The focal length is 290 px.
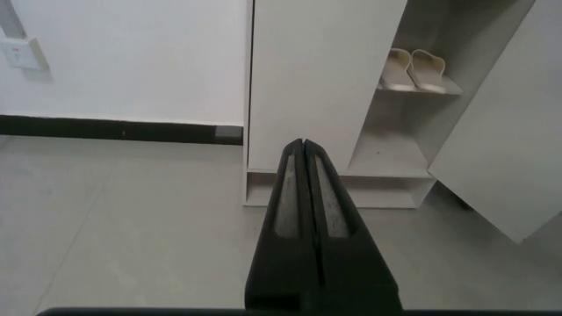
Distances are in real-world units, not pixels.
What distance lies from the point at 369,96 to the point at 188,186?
0.576 metres

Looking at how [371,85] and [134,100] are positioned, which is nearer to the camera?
[371,85]

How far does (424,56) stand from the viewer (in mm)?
741

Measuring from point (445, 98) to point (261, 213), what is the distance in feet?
1.954

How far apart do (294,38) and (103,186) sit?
0.702 meters

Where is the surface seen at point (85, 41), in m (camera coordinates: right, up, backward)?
(-0.524, 0.322, -0.772)

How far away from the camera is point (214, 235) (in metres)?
0.765

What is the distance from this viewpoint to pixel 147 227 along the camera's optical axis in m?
0.762

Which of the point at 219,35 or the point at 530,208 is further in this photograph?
the point at 219,35

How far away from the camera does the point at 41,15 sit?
72.6 cm

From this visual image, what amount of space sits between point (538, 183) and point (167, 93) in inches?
38.05

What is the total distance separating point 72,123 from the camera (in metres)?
0.930

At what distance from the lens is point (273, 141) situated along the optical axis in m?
0.661

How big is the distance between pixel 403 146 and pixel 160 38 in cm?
76.8

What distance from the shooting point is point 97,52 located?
2.603 feet

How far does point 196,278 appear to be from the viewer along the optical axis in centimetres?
69.0

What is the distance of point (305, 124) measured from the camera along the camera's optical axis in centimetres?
63.9

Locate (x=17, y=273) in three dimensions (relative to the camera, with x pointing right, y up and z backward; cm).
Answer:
(-60.0, -25.7, -65.5)

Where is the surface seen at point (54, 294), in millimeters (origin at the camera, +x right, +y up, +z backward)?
(-498, -296, -633)

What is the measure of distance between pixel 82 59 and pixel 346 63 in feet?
2.403

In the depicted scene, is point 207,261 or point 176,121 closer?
point 207,261
